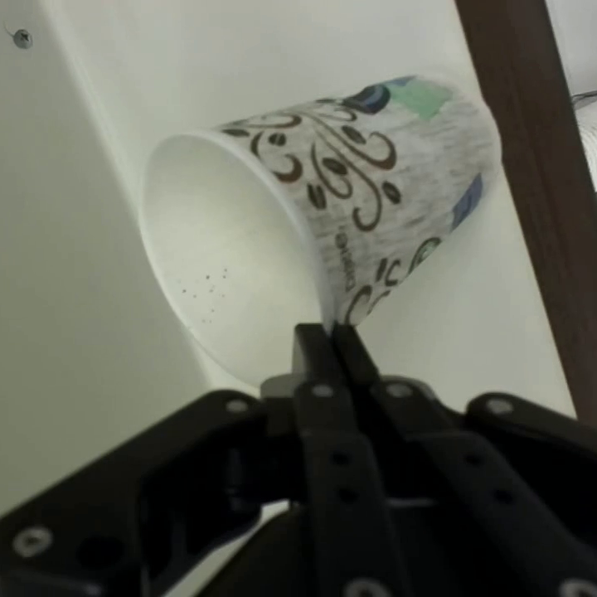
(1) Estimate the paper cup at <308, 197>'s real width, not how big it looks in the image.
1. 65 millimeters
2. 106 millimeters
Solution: 1
